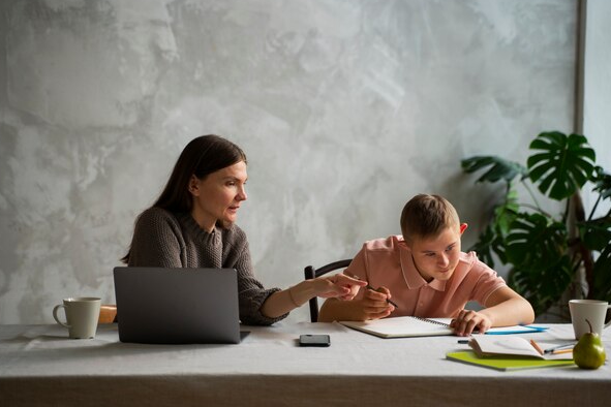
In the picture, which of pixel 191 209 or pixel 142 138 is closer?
pixel 191 209

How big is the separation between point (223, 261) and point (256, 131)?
1.54 metres

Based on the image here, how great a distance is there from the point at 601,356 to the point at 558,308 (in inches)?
103

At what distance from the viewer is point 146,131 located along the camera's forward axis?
358 cm

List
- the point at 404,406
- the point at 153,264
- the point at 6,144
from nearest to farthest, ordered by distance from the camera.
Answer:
the point at 404,406 < the point at 153,264 < the point at 6,144

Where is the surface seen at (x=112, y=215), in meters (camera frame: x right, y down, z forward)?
(-0.92, 0.06, 3.57)

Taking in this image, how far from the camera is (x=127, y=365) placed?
1429 mm

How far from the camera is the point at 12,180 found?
11.4ft

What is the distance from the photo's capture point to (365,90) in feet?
12.4

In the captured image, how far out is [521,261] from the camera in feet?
11.6

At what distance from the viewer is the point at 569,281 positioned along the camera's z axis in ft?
11.6

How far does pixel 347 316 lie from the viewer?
6.56ft

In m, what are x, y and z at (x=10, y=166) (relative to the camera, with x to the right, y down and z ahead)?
(-1.36, -0.17, 3.48)

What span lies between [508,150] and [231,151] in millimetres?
2149

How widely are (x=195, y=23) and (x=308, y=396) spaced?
2.63m

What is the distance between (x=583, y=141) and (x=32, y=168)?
254 cm

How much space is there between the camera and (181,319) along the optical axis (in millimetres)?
1628

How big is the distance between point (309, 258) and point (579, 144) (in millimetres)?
1389

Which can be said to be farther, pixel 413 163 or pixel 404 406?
pixel 413 163

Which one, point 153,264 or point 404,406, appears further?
point 153,264

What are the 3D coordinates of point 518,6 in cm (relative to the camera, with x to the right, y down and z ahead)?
(110, -102, 387)

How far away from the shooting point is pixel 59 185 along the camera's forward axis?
11.6 ft

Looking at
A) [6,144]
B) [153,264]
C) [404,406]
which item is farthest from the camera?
[6,144]
